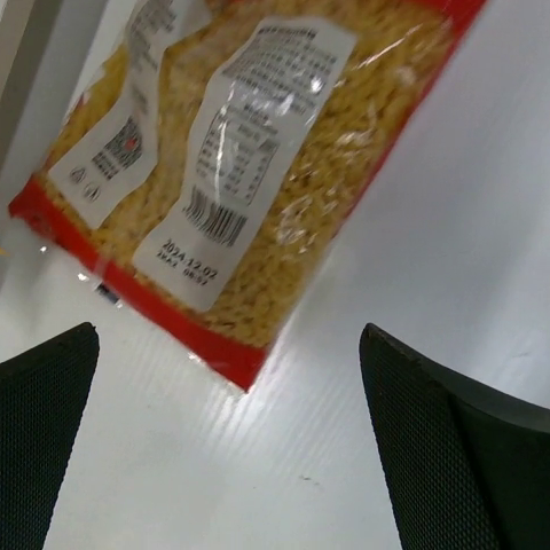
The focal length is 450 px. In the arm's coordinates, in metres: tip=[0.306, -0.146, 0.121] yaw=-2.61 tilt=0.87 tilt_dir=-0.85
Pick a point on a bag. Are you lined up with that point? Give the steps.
Bag: at (288, 100)
Where the gripper would land if lowered straight down: (268, 308)
Error right in the picture: about 0.015 m
Error up in the picture: about 0.090 m
Picture right, in the arm's axes = (cos(yaw), sin(yaw)) = (cos(-2.61), sin(-2.61)) = (-0.862, -0.507)
Picture up, in the arm's axes = (-sin(yaw), cos(yaw)) = (0.507, -0.862)
Move = error right * picture right + error up * picture up = 0.015 * (-0.862, -0.507) + 0.090 * (0.507, -0.862) = (0.033, -0.085) m
New position = tip + move = (0.306, -0.146) + (0.033, -0.085) = (0.339, -0.231) m
Length of the move = sqrt(0.033^2 + (-0.085)^2) = 0.091 m
Lined up (within 0.02 m)? 0.091 >= 0.02, so no
